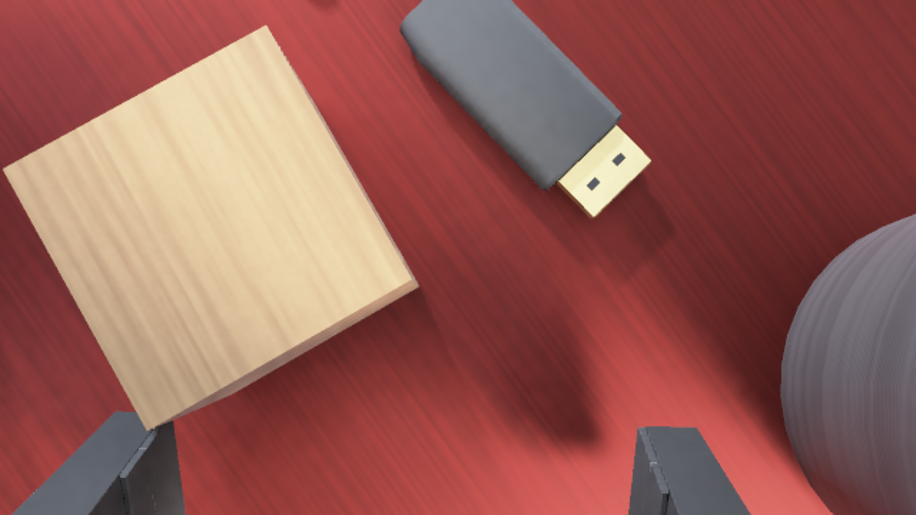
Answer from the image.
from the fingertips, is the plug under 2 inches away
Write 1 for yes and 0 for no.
0
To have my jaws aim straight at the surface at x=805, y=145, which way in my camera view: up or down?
Up, toward the surface at x=805, y=145.
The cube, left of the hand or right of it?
Left.
